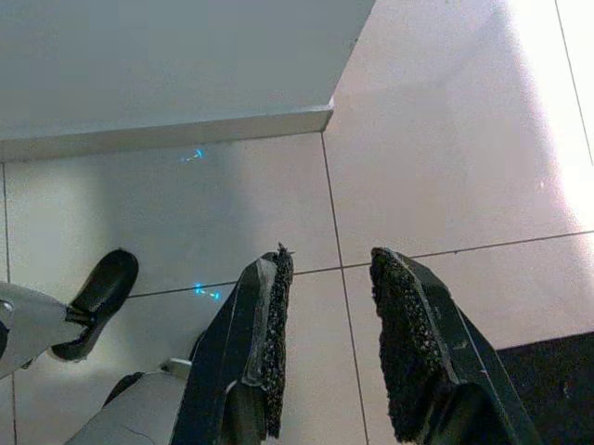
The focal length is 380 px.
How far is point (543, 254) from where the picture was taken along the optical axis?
761mm

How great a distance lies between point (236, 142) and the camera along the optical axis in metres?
0.715

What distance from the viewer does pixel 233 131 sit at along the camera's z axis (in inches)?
25.39

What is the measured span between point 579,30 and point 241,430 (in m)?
1.131

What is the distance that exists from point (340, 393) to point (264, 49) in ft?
1.868

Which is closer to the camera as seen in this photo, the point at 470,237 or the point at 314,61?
the point at 314,61

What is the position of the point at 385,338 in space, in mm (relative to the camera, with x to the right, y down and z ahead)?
(22, 30, 93)

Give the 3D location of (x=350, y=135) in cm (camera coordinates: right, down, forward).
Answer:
(10.7, -16.6, 75.9)

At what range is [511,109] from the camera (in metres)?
0.830

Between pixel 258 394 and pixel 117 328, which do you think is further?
pixel 117 328

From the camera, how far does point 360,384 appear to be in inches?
26.48

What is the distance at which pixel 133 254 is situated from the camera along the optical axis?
678 mm

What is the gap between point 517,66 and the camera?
857 mm

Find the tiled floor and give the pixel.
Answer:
(437, 120)

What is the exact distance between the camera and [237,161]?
70.8cm

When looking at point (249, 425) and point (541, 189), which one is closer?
point (249, 425)

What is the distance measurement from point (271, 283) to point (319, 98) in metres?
0.549

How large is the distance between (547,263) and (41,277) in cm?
94.9
